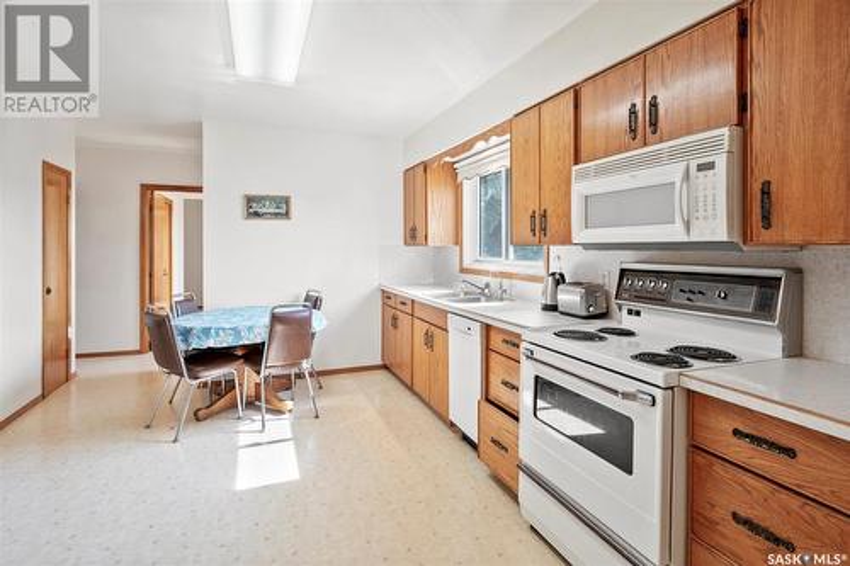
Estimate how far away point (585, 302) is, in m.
2.426
